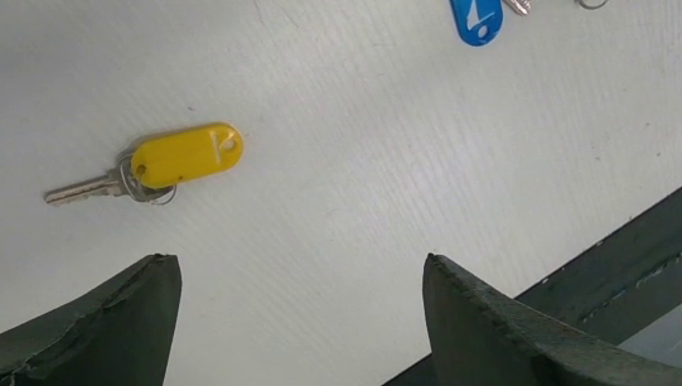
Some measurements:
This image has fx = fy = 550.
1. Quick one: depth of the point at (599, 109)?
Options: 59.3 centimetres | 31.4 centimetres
31.4 centimetres
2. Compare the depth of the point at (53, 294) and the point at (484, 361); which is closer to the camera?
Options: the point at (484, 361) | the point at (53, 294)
the point at (484, 361)
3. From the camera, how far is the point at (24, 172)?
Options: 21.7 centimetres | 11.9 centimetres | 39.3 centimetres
21.7 centimetres
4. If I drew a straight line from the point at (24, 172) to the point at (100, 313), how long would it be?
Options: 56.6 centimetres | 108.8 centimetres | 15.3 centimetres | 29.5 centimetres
15.3 centimetres
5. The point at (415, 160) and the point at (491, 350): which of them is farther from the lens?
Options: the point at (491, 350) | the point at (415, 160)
the point at (415, 160)
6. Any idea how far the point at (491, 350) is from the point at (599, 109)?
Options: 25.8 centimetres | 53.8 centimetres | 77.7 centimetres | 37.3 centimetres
25.8 centimetres
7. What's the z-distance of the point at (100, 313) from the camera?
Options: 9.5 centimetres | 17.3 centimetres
9.5 centimetres
